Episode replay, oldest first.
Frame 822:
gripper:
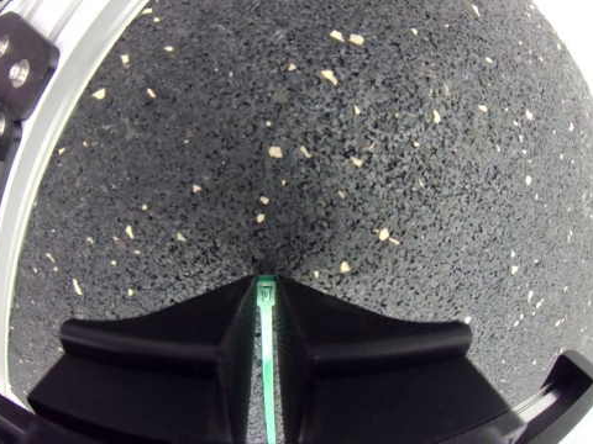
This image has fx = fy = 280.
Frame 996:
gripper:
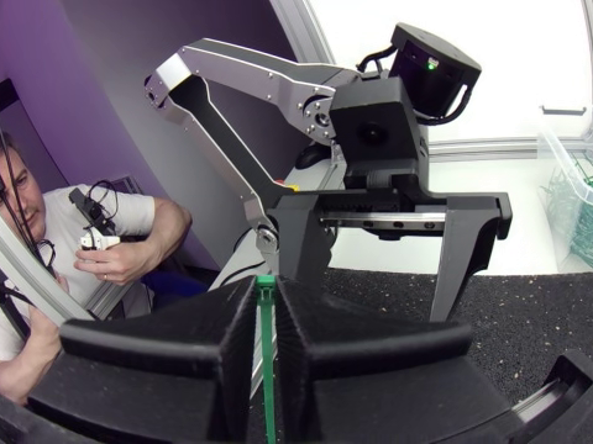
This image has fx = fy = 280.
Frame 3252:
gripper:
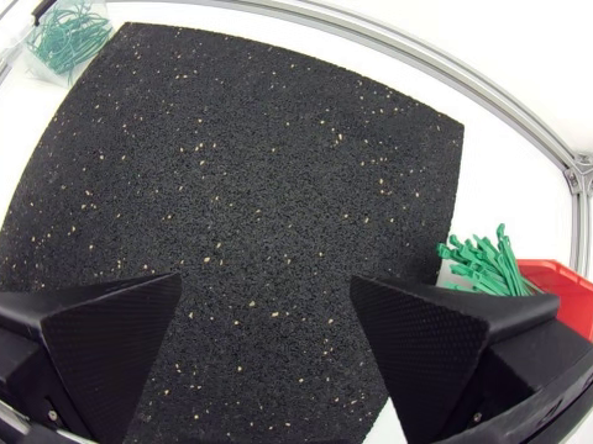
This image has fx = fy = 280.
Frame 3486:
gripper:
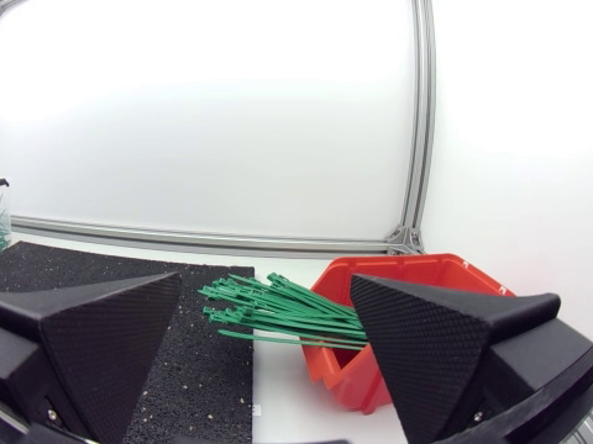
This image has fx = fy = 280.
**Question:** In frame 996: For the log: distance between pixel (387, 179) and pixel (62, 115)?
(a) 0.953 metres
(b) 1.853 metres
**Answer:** b

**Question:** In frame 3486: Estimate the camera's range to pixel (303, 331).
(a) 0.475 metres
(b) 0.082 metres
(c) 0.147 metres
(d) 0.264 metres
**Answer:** d

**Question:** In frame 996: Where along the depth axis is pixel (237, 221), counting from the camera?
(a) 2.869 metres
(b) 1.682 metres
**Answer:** b

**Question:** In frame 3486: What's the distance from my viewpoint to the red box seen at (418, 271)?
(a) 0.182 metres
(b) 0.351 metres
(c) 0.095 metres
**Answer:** b

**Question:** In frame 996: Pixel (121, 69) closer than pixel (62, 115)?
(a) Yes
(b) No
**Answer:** a

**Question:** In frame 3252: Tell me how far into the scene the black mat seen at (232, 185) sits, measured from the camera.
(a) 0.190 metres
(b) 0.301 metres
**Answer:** b

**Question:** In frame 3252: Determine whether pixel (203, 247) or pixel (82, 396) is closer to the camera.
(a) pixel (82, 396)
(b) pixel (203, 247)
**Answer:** a

